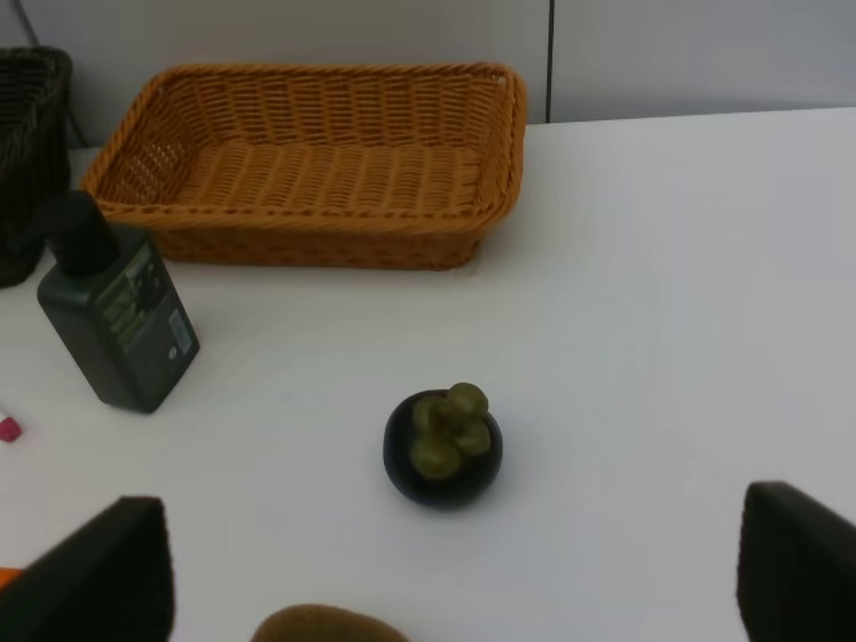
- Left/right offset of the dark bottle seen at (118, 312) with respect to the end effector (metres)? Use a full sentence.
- I need to move sideways to line up with the dark bottle seen at (118, 312), and the move is 0.17 m left.
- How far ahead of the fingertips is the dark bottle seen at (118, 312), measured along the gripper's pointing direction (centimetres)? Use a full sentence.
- The along-axis distance from the fingertips to the dark bottle seen at (118, 312) works out to 31 cm.
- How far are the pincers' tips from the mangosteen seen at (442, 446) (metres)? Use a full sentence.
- The distance separating the mangosteen seen at (442, 446) from the fingertips is 0.29 m.
